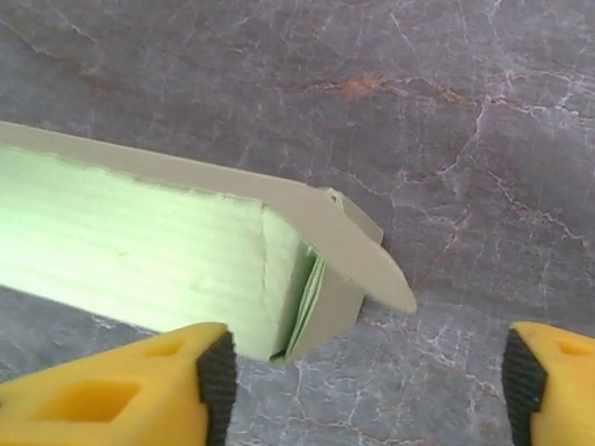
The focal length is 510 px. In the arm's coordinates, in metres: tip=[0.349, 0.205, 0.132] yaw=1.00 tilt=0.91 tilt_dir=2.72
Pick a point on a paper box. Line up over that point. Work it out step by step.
Paper box: at (140, 237)
Going straight down, the gripper lands at: (424, 370)
Offset right in the picture ≈ -0.057 m
Offset up in the picture ≈ 0.025 m
Picture right, in the arm's axes = (cos(yaw), sin(yaw)) = (cos(1.00), sin(1.00)) = (0.540, 0.841)
Picture up, in the arm's axes = (-sin(yaw), cos(yaw)) = (-0.841, 0.540)
Move = offset right * picture right + offset up * picture up = -0.057 * (0.540, 0.841) + 0.025 * (-0.841, 0.540) = (-0.052, -0.034) m
Goal = tip + move = (0.349, 0.205) + (-0.052, -0.034) = (0.297, 0.171) m
Length of the move = sqrt((-0.052)^2 + (-0.034)^2) = 0.062 m
Lined up to begin with (within 0.02 m)? 0.062 >= 0.02, so no
